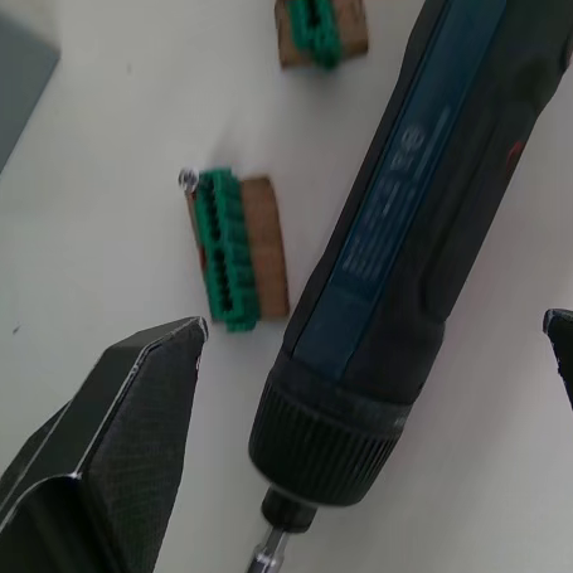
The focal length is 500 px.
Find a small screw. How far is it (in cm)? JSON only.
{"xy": [189, 180], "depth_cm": 15.5}
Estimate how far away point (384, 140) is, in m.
0.12
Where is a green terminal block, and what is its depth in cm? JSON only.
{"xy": [321, 37], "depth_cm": 13.8}
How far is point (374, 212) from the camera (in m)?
0.12
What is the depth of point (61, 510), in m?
0.06
